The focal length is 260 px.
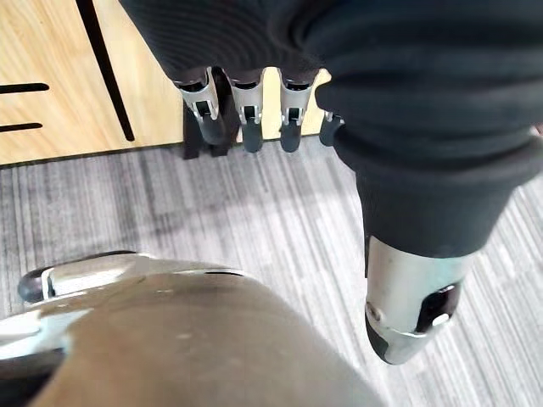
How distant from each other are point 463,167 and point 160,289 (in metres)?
0.118

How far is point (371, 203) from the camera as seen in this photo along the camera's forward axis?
0.068m

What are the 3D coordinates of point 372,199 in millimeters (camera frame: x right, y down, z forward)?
(24, -3, 66)

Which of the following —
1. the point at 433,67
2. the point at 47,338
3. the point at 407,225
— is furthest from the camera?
the point at 47,338

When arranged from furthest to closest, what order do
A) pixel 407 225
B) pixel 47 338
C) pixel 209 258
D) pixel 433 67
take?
pixel 209 258, pixel 47 338, pixel 407 225, pixel 433 67

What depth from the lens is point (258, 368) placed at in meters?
0.073

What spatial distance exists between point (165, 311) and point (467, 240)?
0.334ft

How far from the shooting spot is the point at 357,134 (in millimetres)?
62

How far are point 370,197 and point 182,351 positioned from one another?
0.070m

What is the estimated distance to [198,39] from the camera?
7.5 cm

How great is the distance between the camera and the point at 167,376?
6.8cm

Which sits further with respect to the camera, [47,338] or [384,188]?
[47,338]

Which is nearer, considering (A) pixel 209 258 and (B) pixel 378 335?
(B) pixel 378 335

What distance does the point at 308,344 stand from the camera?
9.6 cm

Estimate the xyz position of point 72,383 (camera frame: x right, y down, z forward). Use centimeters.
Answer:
(-5.5, 4.6, 6.7)

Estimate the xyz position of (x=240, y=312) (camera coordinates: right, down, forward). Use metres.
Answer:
(-0.015, 0.040, 0.101)

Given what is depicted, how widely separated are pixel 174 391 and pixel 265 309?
0.051m

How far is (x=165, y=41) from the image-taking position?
81mm

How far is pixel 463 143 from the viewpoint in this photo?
0.052 metres

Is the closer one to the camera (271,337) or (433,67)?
(433,67)

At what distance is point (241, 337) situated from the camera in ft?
0.280

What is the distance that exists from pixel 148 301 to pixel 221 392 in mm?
56

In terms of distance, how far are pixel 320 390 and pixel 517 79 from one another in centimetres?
8.5
